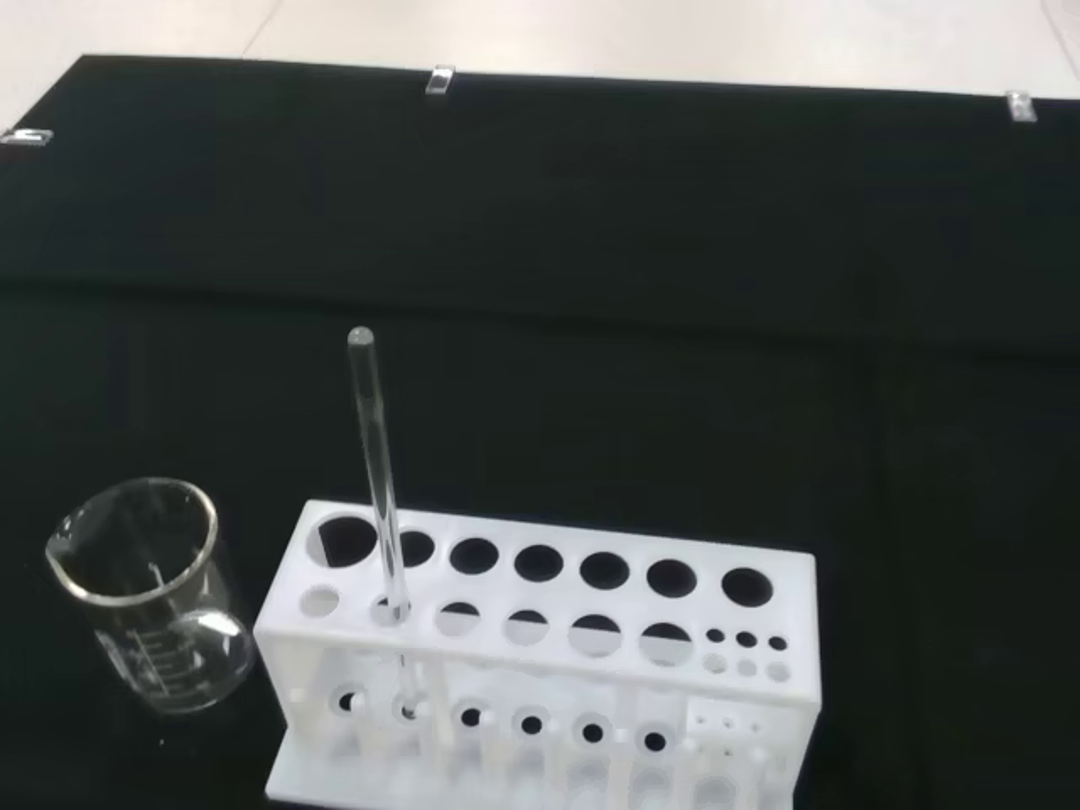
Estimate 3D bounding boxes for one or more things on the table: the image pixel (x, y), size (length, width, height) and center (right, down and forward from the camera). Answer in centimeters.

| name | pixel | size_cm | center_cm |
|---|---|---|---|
| glass beaker | [142, 557] | [6.6, 6.5, 9.5] | [-17.2, 9.1, 47.9] |

